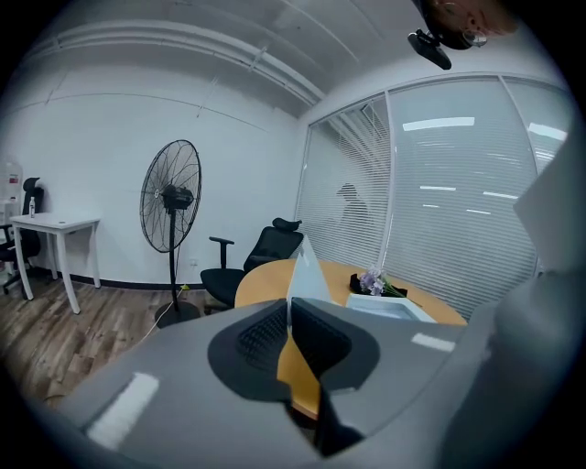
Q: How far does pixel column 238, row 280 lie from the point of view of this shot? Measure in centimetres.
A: About 105.2 cm
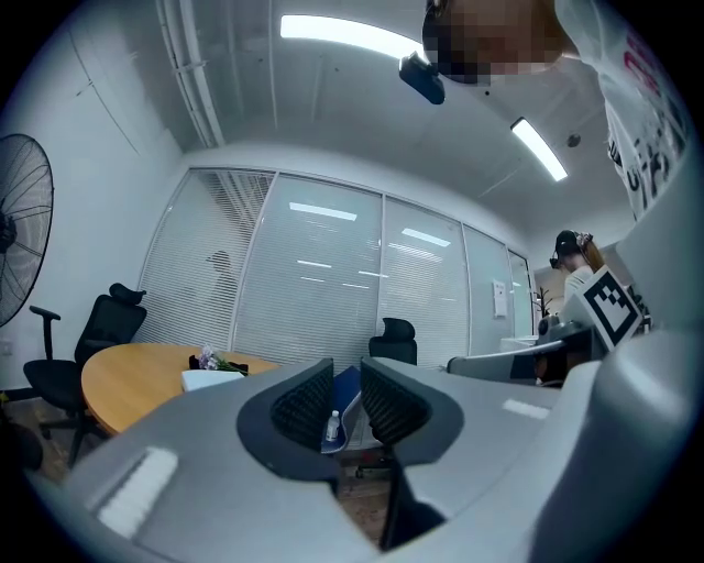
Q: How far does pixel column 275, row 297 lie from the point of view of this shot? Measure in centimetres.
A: About 119.2 cm
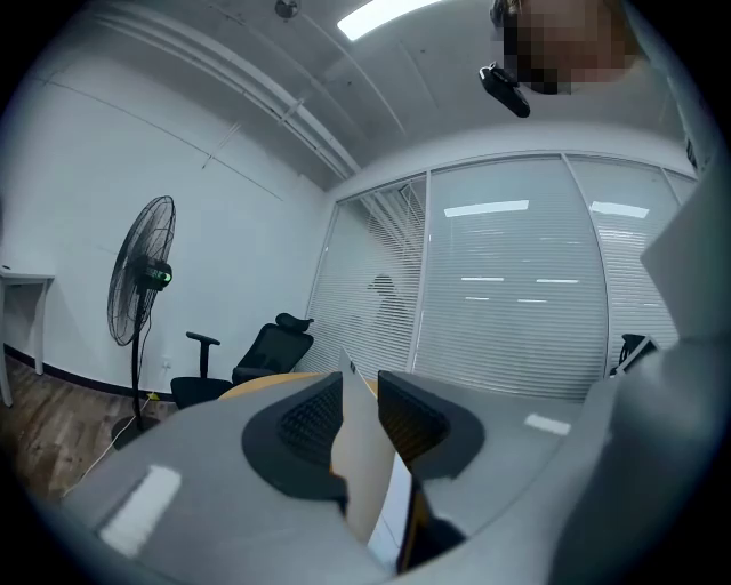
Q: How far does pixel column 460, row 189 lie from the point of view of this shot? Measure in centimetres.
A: About 106.1 cm
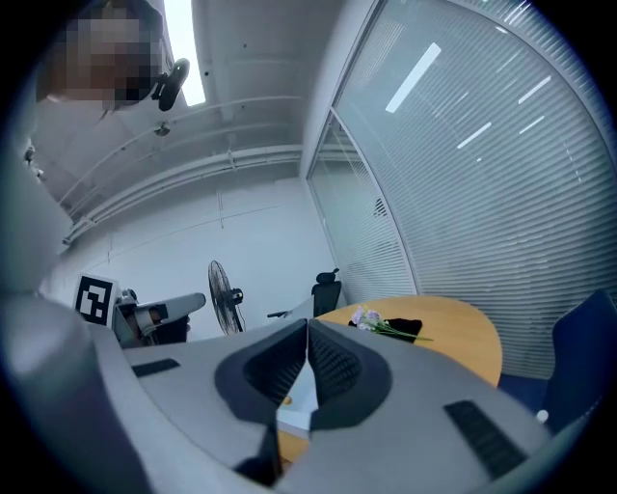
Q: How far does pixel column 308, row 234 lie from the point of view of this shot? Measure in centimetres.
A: About 207.4 cm
